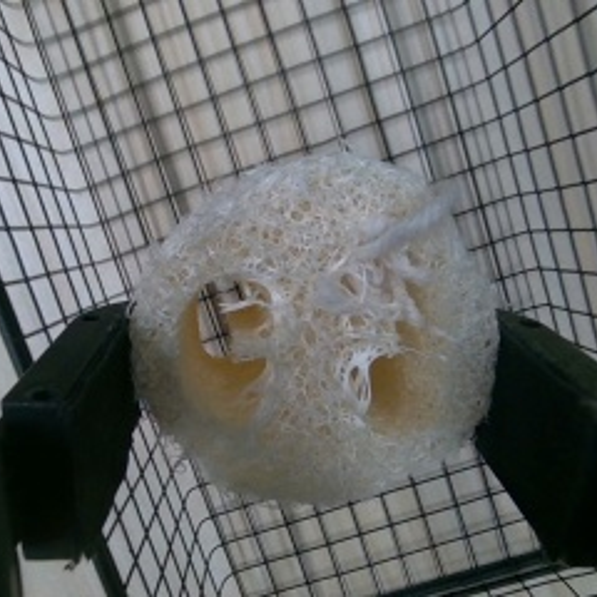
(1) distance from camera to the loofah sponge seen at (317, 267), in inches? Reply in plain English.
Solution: The loofah sponge seen at (317, 267) sits 3 inches from the camera.
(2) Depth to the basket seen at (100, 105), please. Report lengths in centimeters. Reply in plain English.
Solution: The camera sees the basket seen at (100, 105) at a depth of 19 centimeters.
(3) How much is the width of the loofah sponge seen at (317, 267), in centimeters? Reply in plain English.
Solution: The real width of the loofah sponge seen at (317, 267) is roughly 5 centimeters.
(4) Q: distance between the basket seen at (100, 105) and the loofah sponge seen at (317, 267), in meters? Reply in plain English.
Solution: The estimated distance from the loofah sponge seen at (317, 267) to the basket seen at (100, 105) is 0.15 meters.
